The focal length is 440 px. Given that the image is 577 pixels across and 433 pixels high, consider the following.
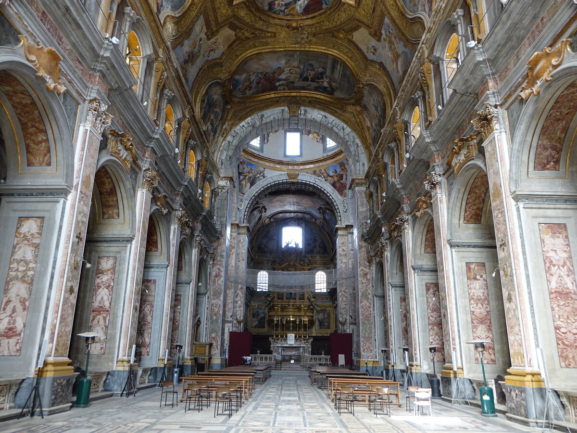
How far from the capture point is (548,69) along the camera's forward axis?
7.98 metres

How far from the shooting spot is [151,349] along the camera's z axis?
15.9 meters

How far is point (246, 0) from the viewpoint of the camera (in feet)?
59.0

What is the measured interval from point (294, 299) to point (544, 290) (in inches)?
1403

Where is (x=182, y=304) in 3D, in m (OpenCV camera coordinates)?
(-4.76, 3.98, 19.78)

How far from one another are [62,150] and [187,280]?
11377mm

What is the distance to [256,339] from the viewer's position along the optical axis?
42.2 m

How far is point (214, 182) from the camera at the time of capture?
25.0 metres

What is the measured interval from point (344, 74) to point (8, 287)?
17828 millimetres

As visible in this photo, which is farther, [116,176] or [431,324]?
[431,324]

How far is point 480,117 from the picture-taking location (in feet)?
33.1

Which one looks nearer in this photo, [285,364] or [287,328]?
[285,364]

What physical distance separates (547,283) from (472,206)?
14.2ft

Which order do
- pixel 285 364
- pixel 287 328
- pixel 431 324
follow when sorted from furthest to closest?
pixel 287 328 → pixel 285 364 → pixel 431 324

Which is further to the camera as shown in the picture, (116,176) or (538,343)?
(116,176)

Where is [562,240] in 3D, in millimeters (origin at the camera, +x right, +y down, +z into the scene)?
(5614, 488, 8984)

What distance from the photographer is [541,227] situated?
905 cm

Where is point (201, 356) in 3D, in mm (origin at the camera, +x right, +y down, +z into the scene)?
(-4238, 6784, 21281)

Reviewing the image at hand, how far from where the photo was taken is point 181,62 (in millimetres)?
17062

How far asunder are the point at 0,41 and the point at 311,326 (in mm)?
38210

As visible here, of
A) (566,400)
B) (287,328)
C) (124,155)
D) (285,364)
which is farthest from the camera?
(287,328)

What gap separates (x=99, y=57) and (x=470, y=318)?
38.4 feet

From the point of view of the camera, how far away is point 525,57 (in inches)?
347
